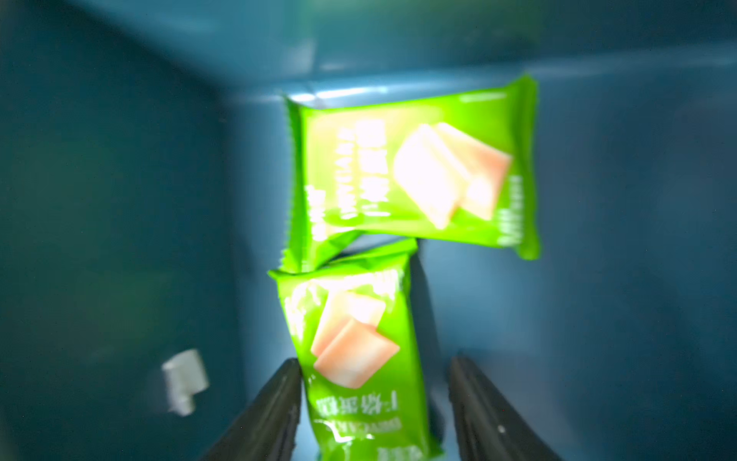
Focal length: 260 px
**Question:** Quick one: gripper-relative move to the bright green wrapped cookie packet at column 354, row 350, all three components?
**Answer:** 0.006 m left, 0.019 m up, 0.005 m back

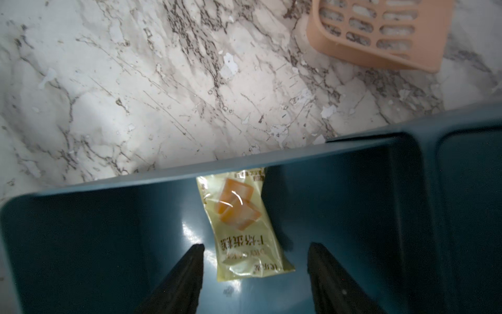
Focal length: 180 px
**Question:** Quick one: gripper-relative move to the pale yellow cookie packet at column 239, row 218, all three components?
**Answer:** 0.009 m left, 0.010 m up, 0.016 m forward

